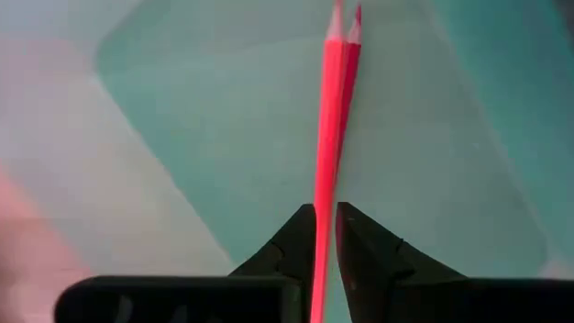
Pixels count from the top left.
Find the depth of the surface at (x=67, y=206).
Around 0.227m.
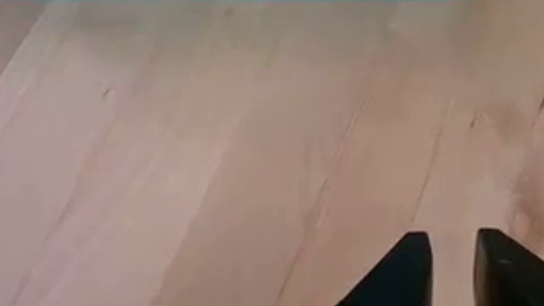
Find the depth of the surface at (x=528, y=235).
Around 0.288m.
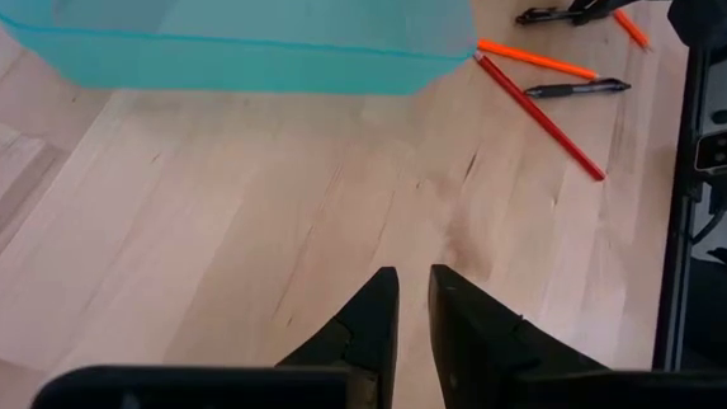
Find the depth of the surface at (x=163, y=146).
Around 0.252m.
